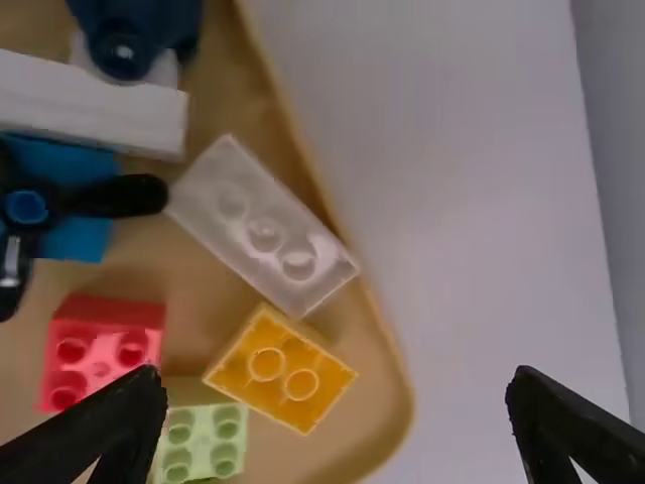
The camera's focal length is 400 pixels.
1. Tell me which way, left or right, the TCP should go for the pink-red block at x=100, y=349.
left
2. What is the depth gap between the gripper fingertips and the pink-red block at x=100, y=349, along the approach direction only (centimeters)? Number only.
2.5
